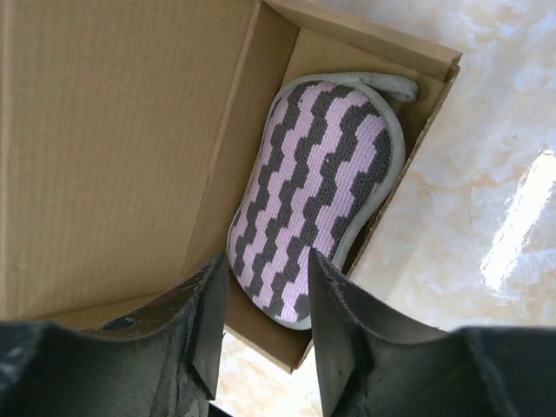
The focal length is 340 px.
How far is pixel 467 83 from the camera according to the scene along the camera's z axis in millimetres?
173

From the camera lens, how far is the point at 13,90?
4.44 inches

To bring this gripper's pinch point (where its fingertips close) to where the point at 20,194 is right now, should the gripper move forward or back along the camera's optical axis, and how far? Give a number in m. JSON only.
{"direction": "back", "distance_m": 0.020}

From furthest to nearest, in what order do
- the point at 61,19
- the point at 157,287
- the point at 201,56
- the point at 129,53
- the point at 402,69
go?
the point at 157,287, the point at 402,69, the point at 201,56, the point at 129,53, the point at 61,19

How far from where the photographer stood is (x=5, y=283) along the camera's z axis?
0.454 feet

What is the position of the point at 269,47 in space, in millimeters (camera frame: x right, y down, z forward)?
(-5, -91, 187)

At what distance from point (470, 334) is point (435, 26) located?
186 mm

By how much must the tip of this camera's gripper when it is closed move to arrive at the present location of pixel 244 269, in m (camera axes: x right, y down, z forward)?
(-0.018, 0.018, 0.072)

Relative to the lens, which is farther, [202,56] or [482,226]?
[482,226]

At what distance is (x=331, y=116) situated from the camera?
0.173 meters

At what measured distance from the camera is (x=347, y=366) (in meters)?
0.062

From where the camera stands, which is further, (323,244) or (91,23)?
(323,244)

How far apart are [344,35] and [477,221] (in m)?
0.123

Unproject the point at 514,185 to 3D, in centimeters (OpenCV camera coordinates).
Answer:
(12.4, -1.4, 17.6)

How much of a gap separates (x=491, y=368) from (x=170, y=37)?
0.157 meters

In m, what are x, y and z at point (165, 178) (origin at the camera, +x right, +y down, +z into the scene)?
(-0.057, -0.017, 0.174)

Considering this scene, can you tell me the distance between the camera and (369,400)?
5.8 cm

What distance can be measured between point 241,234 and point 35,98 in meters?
0.131

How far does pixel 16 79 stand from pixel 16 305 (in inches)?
3.68

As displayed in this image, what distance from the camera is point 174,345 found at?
0.066m

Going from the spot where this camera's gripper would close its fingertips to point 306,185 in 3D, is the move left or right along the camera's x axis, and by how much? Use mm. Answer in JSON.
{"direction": "right", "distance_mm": 19}

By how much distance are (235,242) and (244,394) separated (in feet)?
0.513

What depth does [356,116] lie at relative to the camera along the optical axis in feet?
0.551

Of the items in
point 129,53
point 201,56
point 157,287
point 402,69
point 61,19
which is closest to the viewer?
point 61,19

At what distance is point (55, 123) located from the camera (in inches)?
4.97

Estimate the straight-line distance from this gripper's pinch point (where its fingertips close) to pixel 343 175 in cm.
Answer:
5.9

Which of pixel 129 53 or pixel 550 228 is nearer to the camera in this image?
pixel 129 53
